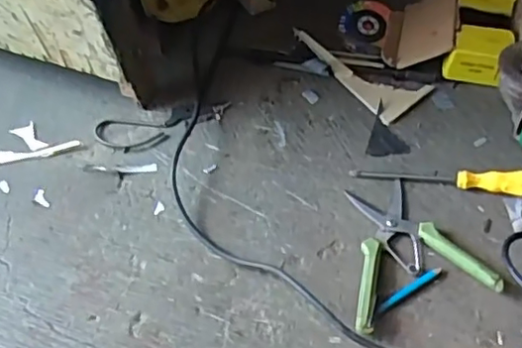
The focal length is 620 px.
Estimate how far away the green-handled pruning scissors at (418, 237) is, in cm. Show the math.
Edge pixels: (359, 281), (504, 281)
Physical span parallel to the image plane: about 14.7 cm
Span in pixels = 504 - 359 = 145 px
Distance from the camera = focal length * physical span / span in pixels = 620 * 14.7 / 145 = 62.9 cm
